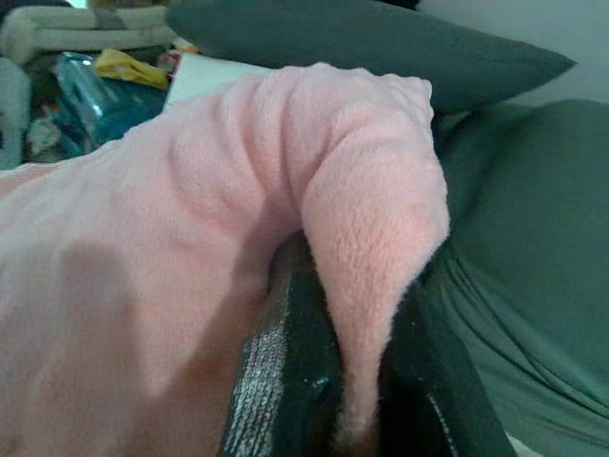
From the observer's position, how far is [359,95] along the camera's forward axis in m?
0.098

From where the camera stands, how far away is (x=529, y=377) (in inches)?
23.44

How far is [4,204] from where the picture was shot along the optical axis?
0.478 feet

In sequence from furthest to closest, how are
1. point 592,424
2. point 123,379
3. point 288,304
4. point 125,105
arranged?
point 125,105
point 592,424
point 123,379
point 288,304

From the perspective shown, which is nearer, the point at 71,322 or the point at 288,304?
the point at 288,304

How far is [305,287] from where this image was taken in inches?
2.56

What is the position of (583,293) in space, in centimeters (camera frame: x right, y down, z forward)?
(41.8, 10.0, 56.5)

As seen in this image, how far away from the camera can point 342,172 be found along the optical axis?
0.239 feet

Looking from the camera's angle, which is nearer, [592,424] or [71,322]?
[71,322]

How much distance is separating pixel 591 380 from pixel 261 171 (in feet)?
2.201

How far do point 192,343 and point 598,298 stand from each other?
2.156 feet

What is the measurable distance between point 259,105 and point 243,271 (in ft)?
0.153

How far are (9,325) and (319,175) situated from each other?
0.271ft

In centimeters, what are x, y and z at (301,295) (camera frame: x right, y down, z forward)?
(0.0, 1.1, 6.3)

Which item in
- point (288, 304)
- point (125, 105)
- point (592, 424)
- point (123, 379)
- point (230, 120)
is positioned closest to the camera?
point (288, 304)

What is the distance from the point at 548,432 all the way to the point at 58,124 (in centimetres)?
142.4

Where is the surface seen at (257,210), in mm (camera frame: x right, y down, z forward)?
(-12, -4, 100)

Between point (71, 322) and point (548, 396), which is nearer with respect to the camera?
point (71, 322)

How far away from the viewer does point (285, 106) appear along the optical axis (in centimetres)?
10.3

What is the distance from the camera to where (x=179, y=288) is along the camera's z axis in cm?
9.4

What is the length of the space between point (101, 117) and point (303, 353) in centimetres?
95.6

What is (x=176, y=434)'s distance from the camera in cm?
7.9

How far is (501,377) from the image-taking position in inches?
24.18
